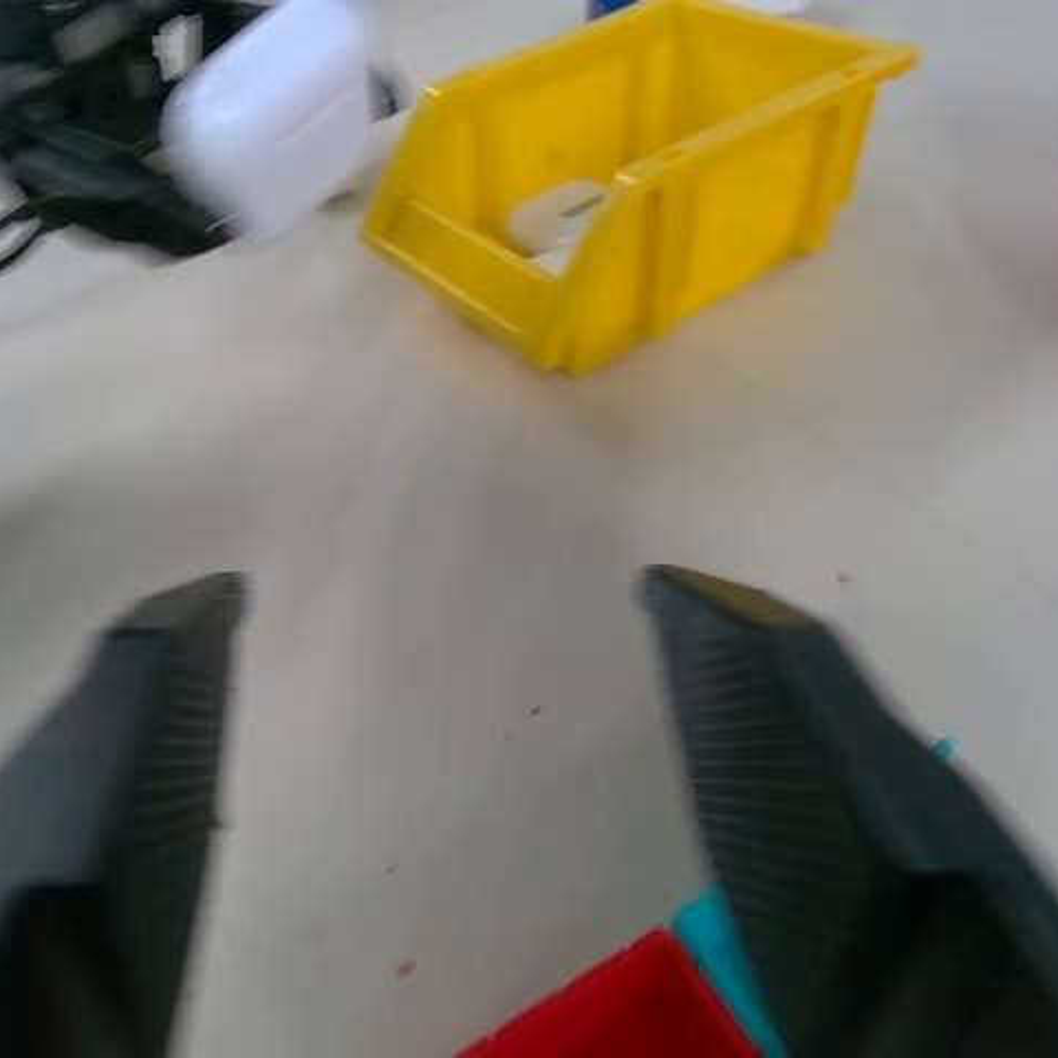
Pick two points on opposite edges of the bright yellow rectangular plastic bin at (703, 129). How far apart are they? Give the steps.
True span ≈ 19.2 cm
Edges: (418, 277), (877, 40)
Apparent span = √((877 − 418)² + (277 − 40)²) = 517 px
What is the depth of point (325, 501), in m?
0.29
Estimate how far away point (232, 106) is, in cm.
17.3
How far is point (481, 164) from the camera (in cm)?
36.5
